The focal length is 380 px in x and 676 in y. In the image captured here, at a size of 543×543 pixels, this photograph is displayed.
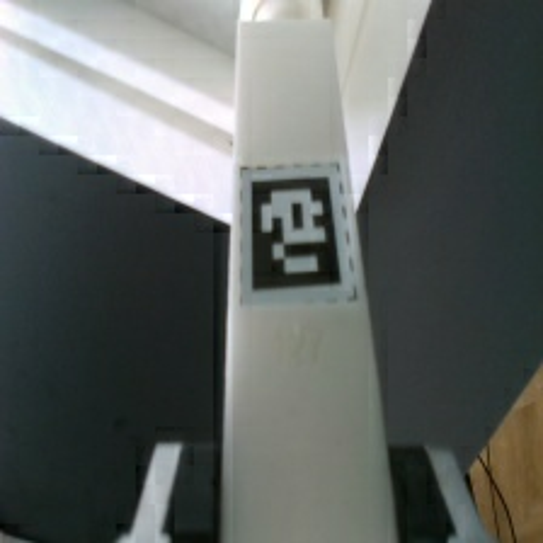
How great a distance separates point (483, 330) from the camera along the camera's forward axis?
0.243 metres

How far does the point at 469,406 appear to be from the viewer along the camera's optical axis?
0.890ft

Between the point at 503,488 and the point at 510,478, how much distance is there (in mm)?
39

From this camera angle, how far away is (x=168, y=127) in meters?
0.157

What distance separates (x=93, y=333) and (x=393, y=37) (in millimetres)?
202

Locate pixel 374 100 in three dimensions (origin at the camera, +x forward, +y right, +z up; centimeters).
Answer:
(15.3, 4.0, 3.7)

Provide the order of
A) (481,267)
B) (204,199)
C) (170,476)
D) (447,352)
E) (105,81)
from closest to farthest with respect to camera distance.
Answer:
(170,476) → (105,81) → (204,199) → (481,267) → (447,352)

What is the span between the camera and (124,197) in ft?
0.670

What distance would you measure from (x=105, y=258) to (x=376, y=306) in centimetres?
16.1

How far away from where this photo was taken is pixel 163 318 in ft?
0.783

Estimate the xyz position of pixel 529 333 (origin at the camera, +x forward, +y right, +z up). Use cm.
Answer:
(24.4, 16.2, -2.4)

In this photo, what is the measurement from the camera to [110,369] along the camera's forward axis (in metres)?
0.257

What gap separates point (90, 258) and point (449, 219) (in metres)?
0.201

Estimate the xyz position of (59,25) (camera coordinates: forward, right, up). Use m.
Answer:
(0.142, -0.080, 0.050)

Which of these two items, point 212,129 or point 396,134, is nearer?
point 212,129

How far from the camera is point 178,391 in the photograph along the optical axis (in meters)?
0.266

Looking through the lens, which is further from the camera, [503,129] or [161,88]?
[503,129]

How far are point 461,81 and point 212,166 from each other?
11.8 centimetres

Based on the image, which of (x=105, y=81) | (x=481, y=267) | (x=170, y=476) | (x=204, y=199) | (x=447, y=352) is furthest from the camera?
(x=447, y=352)

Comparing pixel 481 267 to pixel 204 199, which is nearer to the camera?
pixel 204 199

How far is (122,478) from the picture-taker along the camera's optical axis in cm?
30.8

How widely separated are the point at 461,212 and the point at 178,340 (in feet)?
0.569

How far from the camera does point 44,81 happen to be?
0.149 meters
